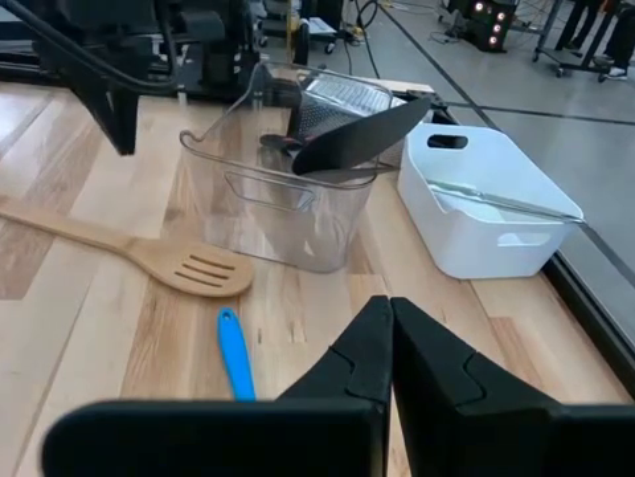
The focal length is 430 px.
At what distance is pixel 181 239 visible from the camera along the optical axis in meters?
0.427

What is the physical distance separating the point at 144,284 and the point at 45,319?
0.074m

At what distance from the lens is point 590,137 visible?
321.4 cm

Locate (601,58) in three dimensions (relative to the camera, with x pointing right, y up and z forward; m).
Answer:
(2.979, 1.885, 4.273)

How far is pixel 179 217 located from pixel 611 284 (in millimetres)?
2101

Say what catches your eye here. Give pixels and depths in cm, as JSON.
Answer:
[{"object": "wooden slotted turner", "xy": [99, 237], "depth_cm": 40.7}, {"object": "black spatula", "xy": [356, 133], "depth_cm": 29.2}]

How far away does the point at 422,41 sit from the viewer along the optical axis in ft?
14.750

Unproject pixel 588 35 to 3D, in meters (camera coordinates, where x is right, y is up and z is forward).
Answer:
(2.941, 2.211, 4.436)

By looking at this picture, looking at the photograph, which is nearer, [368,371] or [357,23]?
[368,371]

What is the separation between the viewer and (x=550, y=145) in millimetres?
3005

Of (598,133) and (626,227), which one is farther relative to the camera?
(598,133)

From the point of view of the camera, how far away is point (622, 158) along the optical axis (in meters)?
2.989

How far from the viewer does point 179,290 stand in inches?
14.83

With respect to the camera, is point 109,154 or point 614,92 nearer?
point 109,154

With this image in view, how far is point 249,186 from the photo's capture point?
35.4cm

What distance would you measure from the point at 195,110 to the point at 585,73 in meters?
5.180

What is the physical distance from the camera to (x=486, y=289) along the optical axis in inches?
16.77

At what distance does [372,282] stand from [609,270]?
2.057 metres
